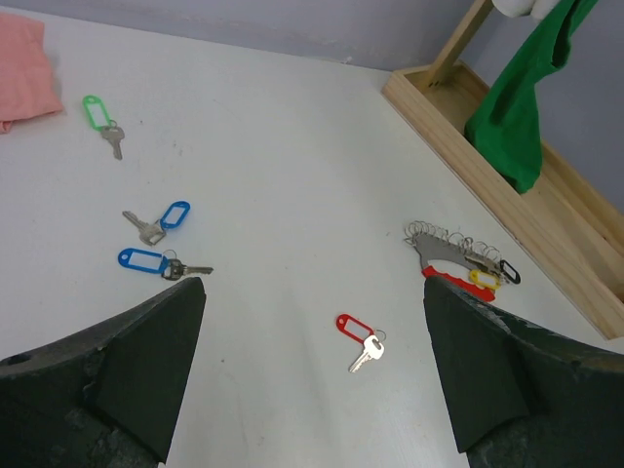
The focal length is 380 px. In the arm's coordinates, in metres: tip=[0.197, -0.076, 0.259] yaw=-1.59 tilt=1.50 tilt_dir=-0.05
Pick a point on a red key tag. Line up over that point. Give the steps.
Red key tag: pixel (349, 326)
Where the gripper would land: (220, 406)
Offset right in the image ~ 0.132 m
Offset up in the image ~ 0.093 m
Image right, in the arm's axes = (cos(yaw), sin(yaw)) = (cos(-1.59), sin(-1.59)) = (-0.019, -1.000)
Image up, in the arm's axes = (-sin(yaw), cos(yaw)) = (1.000, -0.019)
Move = offset right * image right + offset up * image up = 0.132 * (-0.019, -1.000) + 0.093 * (1.000, -0.019) = (0.090, -0.134) m
New position = tip + move = (0.197, -0.076) + (0.090, -0.134) = (0.287, -0.210) m
Distance to move = sqrt(0.090**2 + (-0.134)**2) = 0.161 m
Lined up to begin with (within 0.02 m)? 0.161 >= 0.02, so no
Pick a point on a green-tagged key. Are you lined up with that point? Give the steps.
Green-tagged key: pixel (94, 106)
Where the gripper would land: (220, 406)
Offset right in the image ~ -0.199 m
Offset up in the image ~ 0.322 m
Image right, in the arm's axes = (cos(yaw), sin(yaw)) = (cos(-1.59), sin(-1.59)) = (-0.019, -1.000)
Image up, in the arm's axes = (-sin(yaw), cos(yaw)) = (1.000, -0.019)
Move = offset right * image right + offset up * image up = -0.199 * (-0.019, -1.000) + 0.322 * (1.000, -0.019) = (0.326, 0.193) m
New position = tip + move = (0.197, -0.076) + (0.326, 0.193) = (0.523, 0.117) m
Distance to move = sqrt(0.326**2 + 0.193**2) = 0.379 m
Lined up (within 0.02 m)? 0.379 >= 0.02, so no
